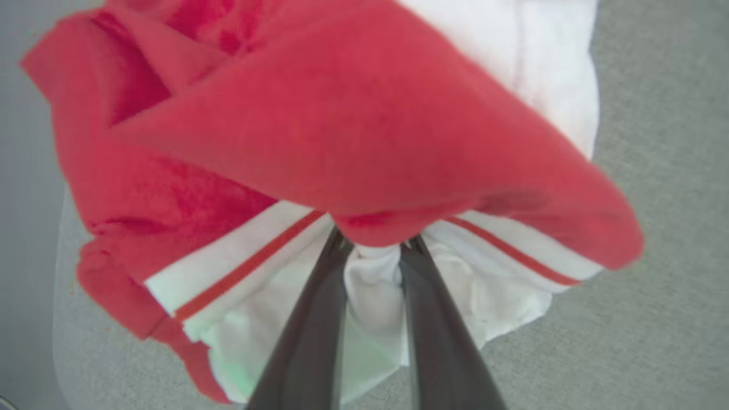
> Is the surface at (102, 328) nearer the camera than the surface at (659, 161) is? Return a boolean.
false
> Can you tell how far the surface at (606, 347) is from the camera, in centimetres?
10.2
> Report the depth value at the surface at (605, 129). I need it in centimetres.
9.2
